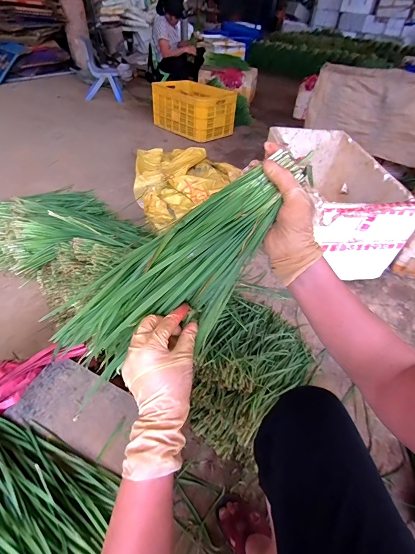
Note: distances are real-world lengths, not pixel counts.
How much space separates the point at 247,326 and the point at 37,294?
0.737 meters

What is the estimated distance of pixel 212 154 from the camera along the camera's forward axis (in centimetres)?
199.8

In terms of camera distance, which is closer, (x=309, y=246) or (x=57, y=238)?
(x=309, y=246)

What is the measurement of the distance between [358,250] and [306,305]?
0.820 meters

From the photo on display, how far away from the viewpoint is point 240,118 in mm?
2457

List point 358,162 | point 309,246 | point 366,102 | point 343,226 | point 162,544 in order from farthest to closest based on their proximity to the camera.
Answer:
point 366,102, point 358,162, point 343,226, point 309,246, point 162,544

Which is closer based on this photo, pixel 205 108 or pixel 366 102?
pixel 366 102

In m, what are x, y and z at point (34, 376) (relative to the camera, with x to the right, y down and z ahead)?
(-0.315, 0.180, 0.549)

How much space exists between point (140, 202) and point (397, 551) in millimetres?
1396

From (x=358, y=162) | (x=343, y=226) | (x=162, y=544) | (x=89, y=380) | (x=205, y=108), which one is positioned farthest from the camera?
(x=205, y=108)

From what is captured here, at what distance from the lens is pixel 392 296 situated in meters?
1.133

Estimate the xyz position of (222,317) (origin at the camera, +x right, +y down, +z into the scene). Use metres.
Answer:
(0.042, 0.105, 0.783)

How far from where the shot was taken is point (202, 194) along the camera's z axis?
4.898ft

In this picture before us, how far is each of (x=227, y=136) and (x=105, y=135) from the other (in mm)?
954

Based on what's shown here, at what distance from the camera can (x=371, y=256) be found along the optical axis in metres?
1.064

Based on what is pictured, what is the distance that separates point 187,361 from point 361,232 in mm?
878

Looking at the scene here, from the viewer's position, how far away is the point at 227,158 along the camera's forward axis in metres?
1.987

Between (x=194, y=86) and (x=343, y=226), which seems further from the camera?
(x=194, y=86)

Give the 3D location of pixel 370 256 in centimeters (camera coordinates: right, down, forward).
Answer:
(60.5, -7.9, 106.2)

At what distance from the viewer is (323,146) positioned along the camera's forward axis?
1392 mm

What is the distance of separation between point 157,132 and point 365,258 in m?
1.777

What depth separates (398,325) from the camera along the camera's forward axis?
3.411ft

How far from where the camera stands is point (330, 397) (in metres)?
0.451
